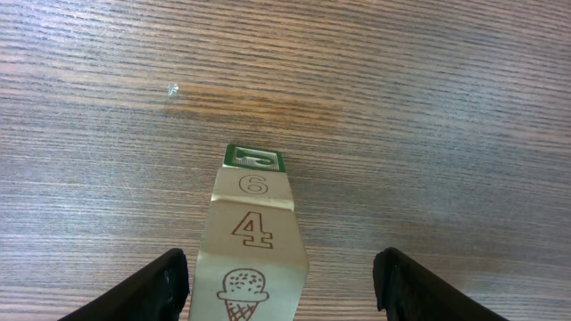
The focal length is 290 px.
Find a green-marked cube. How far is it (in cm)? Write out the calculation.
Pixel: (244, 157)
Edges: (225, 155), (282, 161)
Span in the image = √((282 - 225)² + (161 - 155)²) = 57 px
True span ≈ 2.9 cm
Depth = focal length × true span / span in the image = 290 × 2.9 / 57 = 14.8 cm
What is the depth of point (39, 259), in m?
0.172
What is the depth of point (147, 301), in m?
0.071
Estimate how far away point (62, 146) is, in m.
0.149
